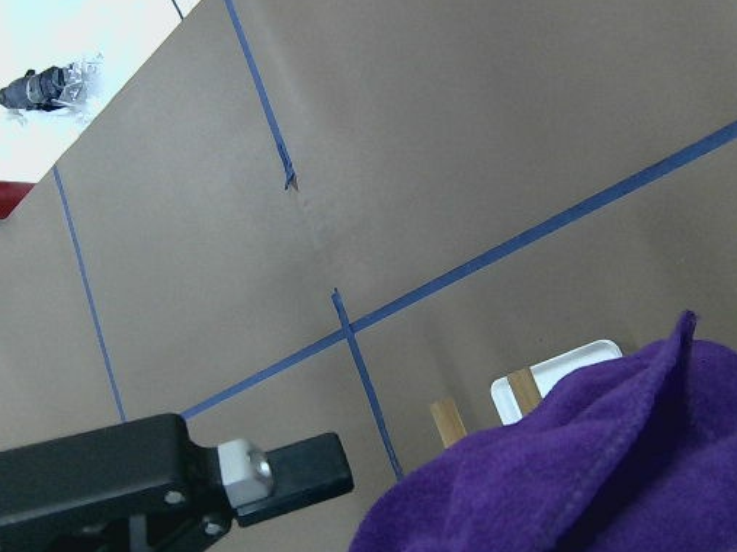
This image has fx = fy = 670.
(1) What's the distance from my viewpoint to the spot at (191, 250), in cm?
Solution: 76.8 cm.
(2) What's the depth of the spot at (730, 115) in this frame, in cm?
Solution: 41.6 cm.
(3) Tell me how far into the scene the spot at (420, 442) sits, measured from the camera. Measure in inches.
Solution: 23.0 in.
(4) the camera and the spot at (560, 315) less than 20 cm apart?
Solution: No.
